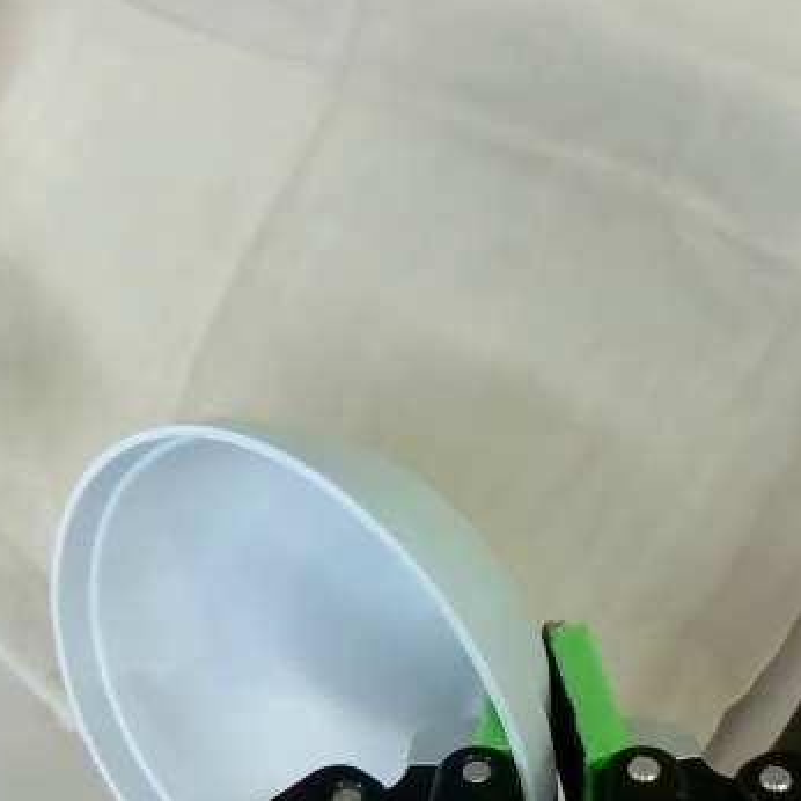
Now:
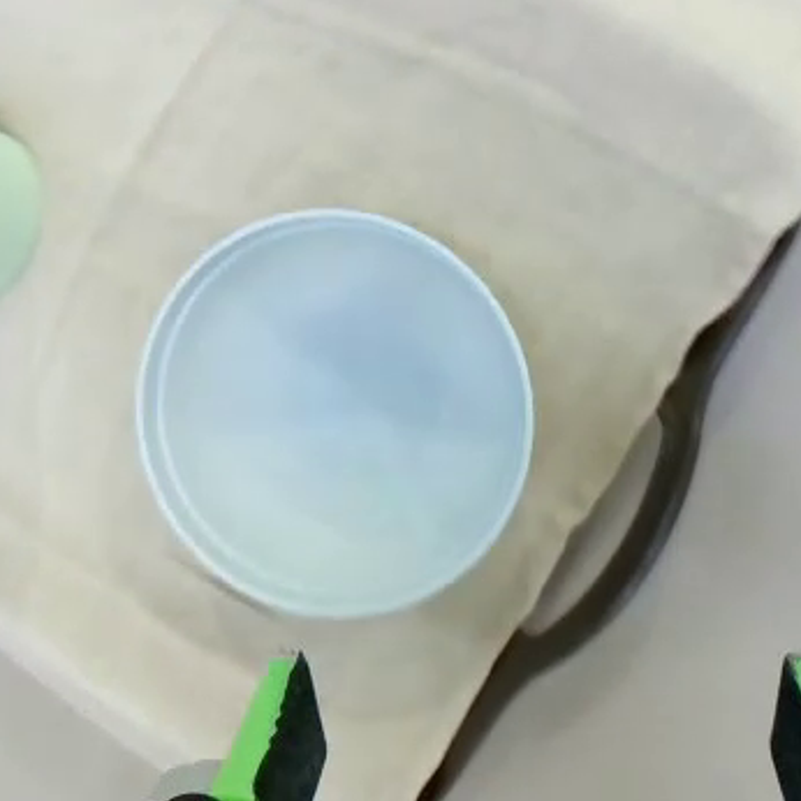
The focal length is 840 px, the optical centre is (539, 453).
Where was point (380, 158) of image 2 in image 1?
[503, 277]
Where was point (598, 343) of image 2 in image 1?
[761, 498]
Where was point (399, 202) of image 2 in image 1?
[526, 330]
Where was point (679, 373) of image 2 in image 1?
out of view
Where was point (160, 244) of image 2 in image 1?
[263, 372]
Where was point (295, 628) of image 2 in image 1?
hidden
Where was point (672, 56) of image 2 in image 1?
out of view
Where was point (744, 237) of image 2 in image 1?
out of view
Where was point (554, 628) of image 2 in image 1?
out of view
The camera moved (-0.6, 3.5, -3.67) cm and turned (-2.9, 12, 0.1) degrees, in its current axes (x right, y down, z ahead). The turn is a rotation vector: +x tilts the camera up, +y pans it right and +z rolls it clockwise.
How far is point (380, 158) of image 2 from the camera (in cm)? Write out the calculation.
In image 1: (503, 277)
Lens distortion: too large to triangulate
Depth ≈ 25.8 cm
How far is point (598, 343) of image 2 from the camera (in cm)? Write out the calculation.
In image 1: (761, 498)
Lens distortion: small
With the camera's turn undone = (761, 498) rotated by (2.9, -12, -0.1) degrees = (580, 454)
Parallax in y = 454 − 343 = 111 px
Pixels from centre = 454 − 453 = 1 px
Depth = (focal length × move down − pixels from centre × move ahead) / parallax = (840 × 3.5 − 1 × (-3.67)) / 111 = (2940 − (-3.67)) / 111 = 2943.67 / 111 = 26.5 cm
